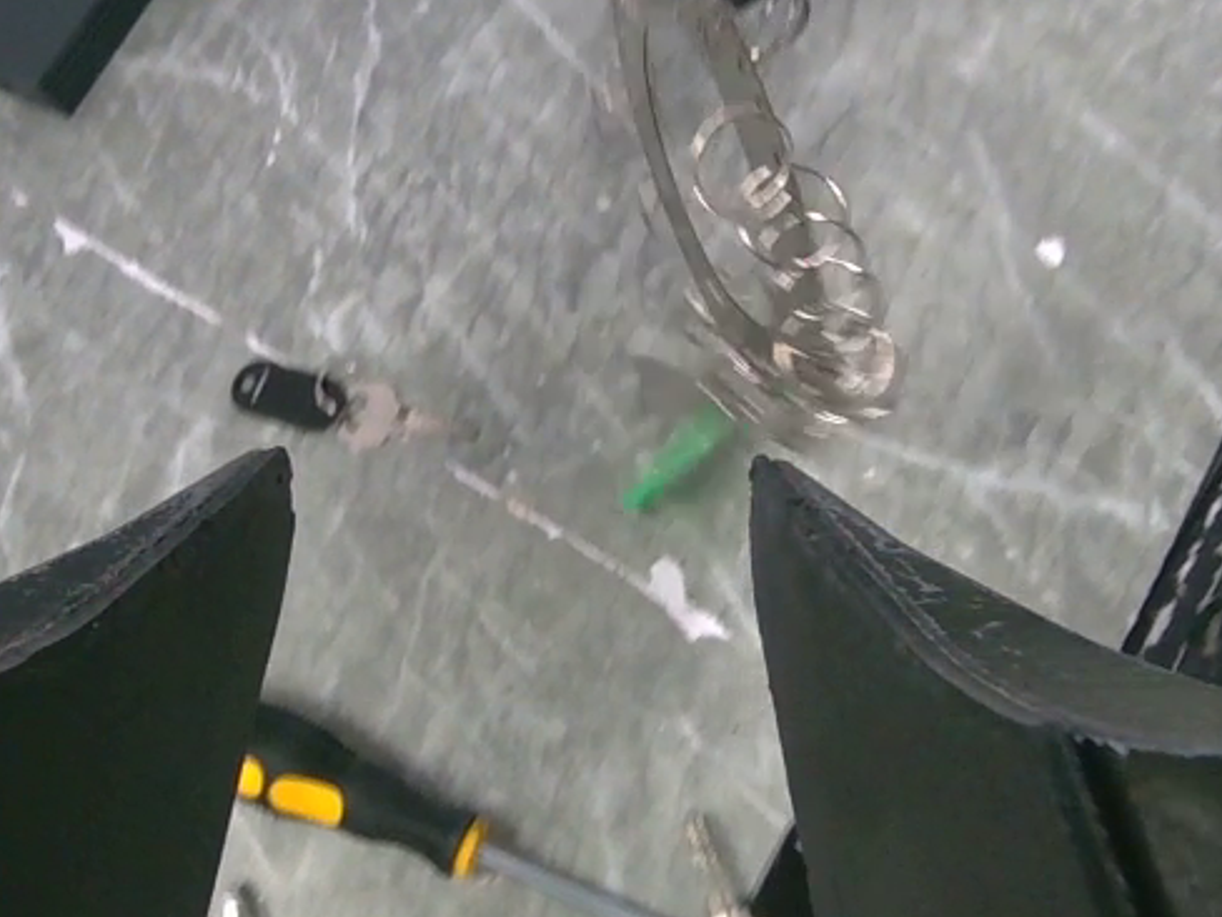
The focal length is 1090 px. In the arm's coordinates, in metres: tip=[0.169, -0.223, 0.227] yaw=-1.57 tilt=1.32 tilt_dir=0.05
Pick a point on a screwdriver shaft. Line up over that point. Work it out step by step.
Screwdriver shaft: at (582, 895)
Where the gripper would land: (657, 684)
Error right in the image: about -0.024 m
Error up in the image: about -0.062 m
Image right, in the arm's axes = (cos(yaw), sin(yaw)) = (cos(-1.57), sin(-1.57)) = (0.001, -1.000)
Image up, in the arm's axes = (-sin(yaw), cos(yaw)) = (1.000, 0.001)
Move = error right * image right + error up * image up = -0.024 * (0.001, -1.000) + (-0.062) * (1.000, 0.001) = (-0.062, 0.024) m
New position = tip + move = (0.169, -0.223) + (-0.062, 0.024) = (0.107, -0.199) m
Distance to move = sqrt((-0.062)^2 + 0.024^2) = 0.066 m
Lined up before moving (within 0.02 m)? 0.066 >= 0.02, so no
